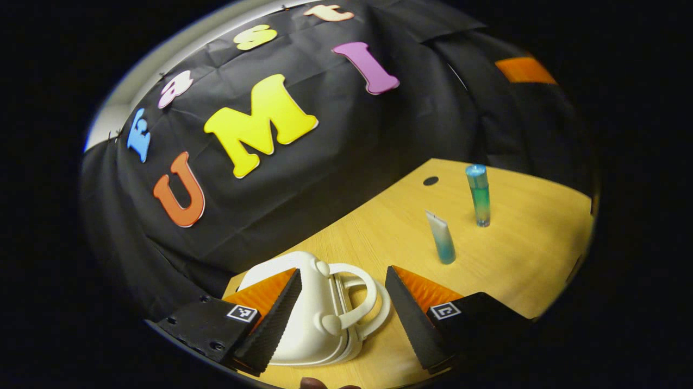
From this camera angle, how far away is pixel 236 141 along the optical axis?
1.440 ft

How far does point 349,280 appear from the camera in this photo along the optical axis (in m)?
0.261

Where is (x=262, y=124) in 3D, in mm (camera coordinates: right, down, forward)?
(-259, -248, 450)

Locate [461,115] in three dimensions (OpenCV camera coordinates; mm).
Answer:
(552, -434, 607)

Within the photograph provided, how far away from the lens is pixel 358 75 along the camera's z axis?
1.618 ft

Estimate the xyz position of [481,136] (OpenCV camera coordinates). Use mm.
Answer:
(703, -348, 647)

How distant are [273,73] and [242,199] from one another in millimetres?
501

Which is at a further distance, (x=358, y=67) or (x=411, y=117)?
(x=411, y=117)

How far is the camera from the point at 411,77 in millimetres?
564

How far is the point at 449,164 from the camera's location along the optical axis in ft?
1.830

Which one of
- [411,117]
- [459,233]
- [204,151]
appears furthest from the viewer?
[411,117]

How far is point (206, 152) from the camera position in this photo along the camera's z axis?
41.9 cm

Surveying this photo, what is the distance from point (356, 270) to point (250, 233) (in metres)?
0.462

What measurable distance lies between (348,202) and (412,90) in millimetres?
613

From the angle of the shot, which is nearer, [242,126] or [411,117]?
[242,126]

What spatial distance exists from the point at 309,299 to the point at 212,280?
0.781m

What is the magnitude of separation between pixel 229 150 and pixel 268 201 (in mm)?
235

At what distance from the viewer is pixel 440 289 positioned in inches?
3.43

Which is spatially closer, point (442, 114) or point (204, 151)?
point (204, 151)

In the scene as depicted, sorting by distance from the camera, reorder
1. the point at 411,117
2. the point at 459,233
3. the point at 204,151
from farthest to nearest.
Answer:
1. the point at 411,117
2. the point at 204,151
3. the point at 459,233

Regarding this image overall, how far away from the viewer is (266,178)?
0.493 m

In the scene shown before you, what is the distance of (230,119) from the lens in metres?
0.413

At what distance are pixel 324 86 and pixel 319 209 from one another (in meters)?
0.476
